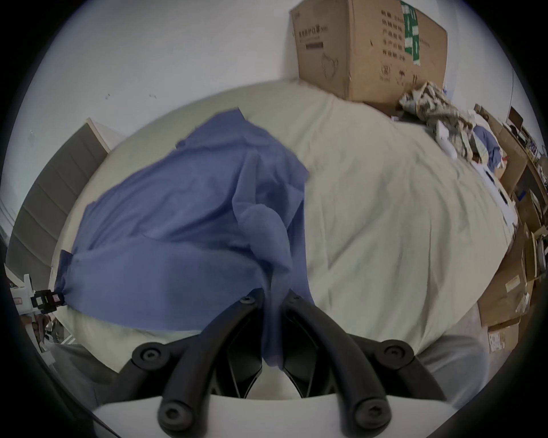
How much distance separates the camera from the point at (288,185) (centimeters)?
approximately 19.5 centimeters
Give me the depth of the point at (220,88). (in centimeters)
approximately 74.8 centimeters
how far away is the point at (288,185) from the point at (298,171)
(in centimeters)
approximately 3.9 centimeters
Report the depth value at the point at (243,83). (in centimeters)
approximately 75.6 centimeters
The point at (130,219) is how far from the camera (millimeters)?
approximately 212 millimeters
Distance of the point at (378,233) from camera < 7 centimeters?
no
